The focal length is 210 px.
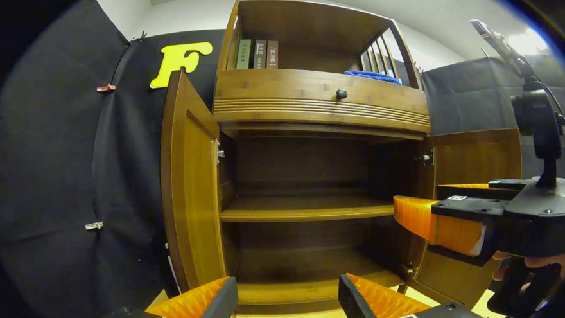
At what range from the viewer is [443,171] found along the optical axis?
373mm

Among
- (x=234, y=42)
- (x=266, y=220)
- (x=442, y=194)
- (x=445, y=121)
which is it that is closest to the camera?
(x=442, y=194)

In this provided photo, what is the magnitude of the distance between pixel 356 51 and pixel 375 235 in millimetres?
938

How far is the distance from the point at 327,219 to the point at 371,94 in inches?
13.87

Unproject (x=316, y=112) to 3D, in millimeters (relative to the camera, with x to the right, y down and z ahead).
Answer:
(71, -115, 426)

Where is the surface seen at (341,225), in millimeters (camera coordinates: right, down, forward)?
(252, 315, 795)

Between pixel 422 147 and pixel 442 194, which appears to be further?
pixel 422 147

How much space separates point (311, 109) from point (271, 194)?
434mm

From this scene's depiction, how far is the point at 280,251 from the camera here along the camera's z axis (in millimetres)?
768

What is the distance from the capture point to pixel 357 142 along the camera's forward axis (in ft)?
2.583

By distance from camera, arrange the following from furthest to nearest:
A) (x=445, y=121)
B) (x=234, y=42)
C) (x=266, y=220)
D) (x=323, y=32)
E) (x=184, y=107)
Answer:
(x=445, y=121)
(x=323, y=32)
(x=234, y=42)
(x=266, y=220)
(x=184, y=107)

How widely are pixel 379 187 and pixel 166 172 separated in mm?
725

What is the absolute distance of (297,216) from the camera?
16.70 inches

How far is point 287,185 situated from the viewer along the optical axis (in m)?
0.757

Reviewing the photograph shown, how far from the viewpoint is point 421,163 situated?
18.13 inches

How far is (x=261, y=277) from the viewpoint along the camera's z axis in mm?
571

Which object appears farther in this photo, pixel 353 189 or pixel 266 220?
pixel 353 189

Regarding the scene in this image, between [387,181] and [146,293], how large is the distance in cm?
130.4

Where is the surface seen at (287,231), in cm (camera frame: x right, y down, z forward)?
(1.9, 33.0, 77.7)

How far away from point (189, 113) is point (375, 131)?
39.9 centimetres

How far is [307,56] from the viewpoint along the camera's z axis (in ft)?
2.697

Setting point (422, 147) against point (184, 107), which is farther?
point (422, 147)

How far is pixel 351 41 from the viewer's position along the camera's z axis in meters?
0.729
